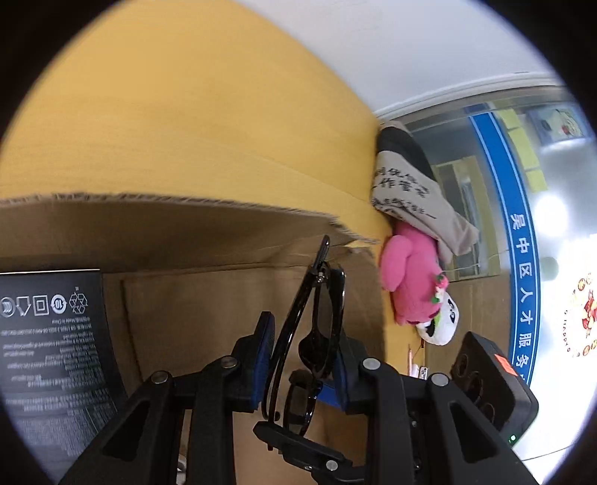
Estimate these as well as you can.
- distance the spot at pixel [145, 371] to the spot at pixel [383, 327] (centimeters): 18.7
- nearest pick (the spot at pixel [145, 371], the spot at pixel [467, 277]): spot at pixel [145, 371]
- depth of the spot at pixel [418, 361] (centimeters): 58.1
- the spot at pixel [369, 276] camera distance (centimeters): 20.0
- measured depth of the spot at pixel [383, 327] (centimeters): 19.0
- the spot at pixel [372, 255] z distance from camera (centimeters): 20.0
